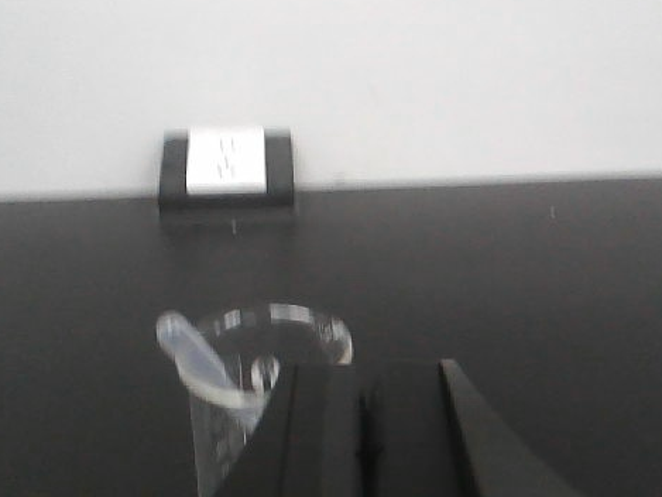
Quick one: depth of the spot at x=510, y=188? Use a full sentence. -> The spot at x=510, y=188 is at a depth of 0.837 m.
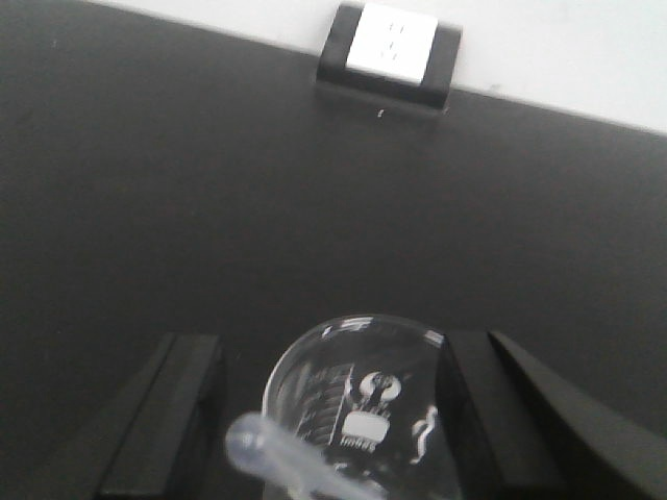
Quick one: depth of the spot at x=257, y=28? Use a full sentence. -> The spot at x=257, y=28 is at a depth of 0.656 m.
